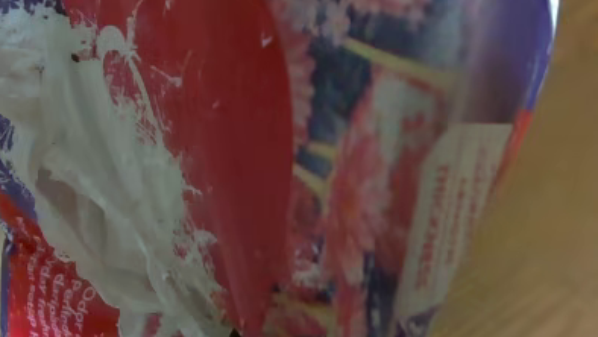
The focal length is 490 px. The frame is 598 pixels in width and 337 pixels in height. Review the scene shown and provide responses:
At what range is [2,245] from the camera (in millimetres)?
187

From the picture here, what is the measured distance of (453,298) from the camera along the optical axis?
0.285 metres

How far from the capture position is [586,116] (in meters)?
0.333

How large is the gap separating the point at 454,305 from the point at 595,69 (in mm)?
193

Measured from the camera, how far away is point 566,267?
1.072 feet

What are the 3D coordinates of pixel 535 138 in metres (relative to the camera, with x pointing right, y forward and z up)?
(0.149, 0.311, 0.019)

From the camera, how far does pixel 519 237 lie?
1.008ft

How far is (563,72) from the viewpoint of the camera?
32.1 cm

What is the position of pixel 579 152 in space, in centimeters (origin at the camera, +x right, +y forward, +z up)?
(18.8, 33.0, 1.1)

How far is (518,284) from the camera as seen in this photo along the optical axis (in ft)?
1.009

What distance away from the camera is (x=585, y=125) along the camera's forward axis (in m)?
0.332

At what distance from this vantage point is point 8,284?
0.599 ft

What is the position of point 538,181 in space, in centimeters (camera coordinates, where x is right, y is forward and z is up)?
(15.2, 31.3, -0.8)

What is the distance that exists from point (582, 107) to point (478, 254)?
0.429ft
